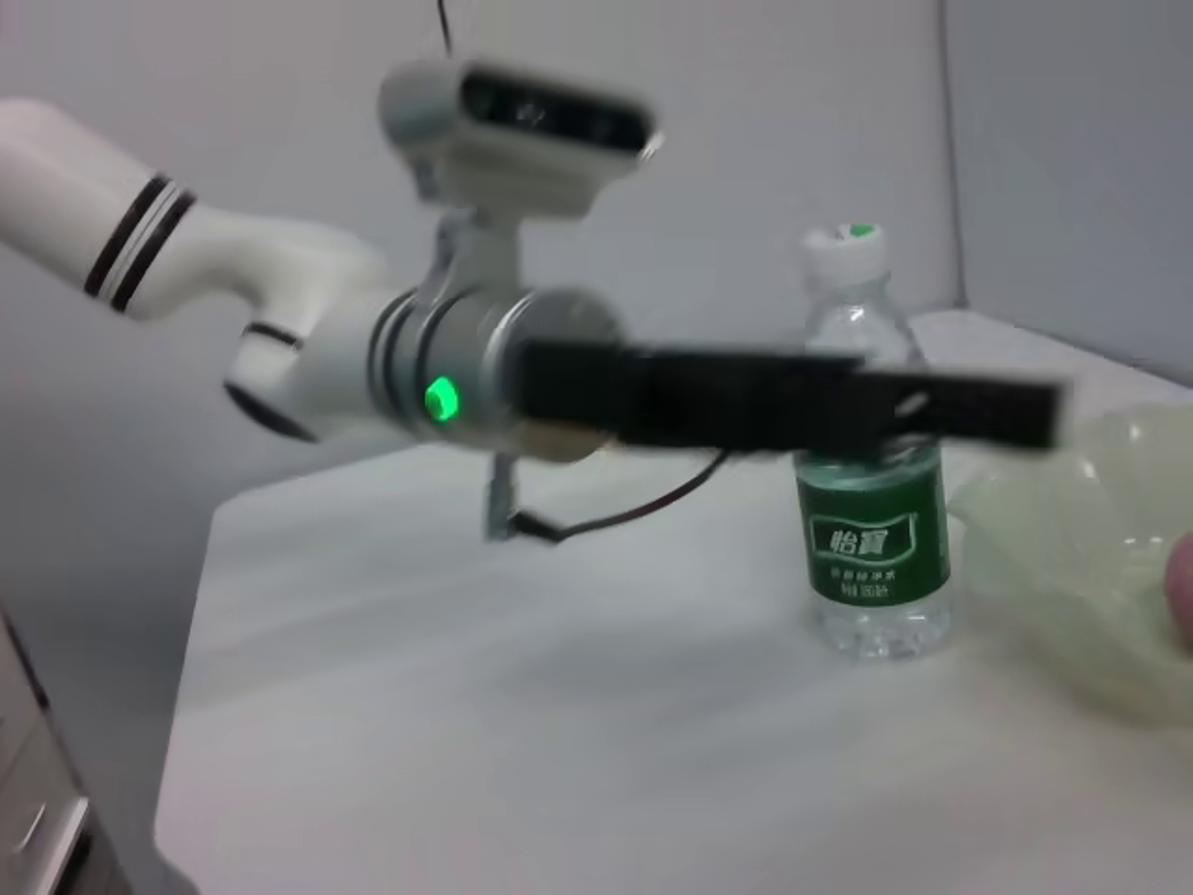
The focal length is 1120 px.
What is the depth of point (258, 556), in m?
0.704
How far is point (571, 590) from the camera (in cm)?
58.7
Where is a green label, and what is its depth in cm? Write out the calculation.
Pixel: (877, 541)
Edge pixels: (807, 546), (946, 529)
Span in pixels = sqrt((946 - 807)^2 + (546 - 529)^2) = 140 px
Real span ≈ 5.6 cm
Distance = focal length * real span / span in pixels = 1120 * 5.6 / 140 = 44.8 cm
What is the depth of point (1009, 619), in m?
0.488
